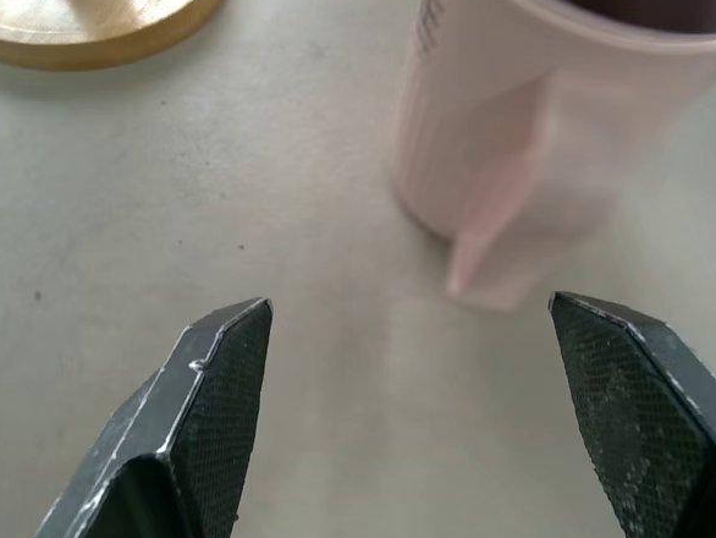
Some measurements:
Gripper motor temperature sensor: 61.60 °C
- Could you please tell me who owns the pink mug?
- The photo can't show that.
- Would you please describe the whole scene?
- A pink mug with an angular handle stands on a pale, lightly speckled surface, with part of a round gold-coloured object at the top left. Two dark, worn gripper fingers reach in from the bottom of the view.
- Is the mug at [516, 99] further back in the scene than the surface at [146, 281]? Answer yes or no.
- No
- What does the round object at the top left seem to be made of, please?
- It seems to be made of a gold-coloured metal, such as brass.
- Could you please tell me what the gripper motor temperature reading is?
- The gripper motor temperature reading is 61.60 °C.
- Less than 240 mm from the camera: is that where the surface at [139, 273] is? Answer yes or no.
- Yes
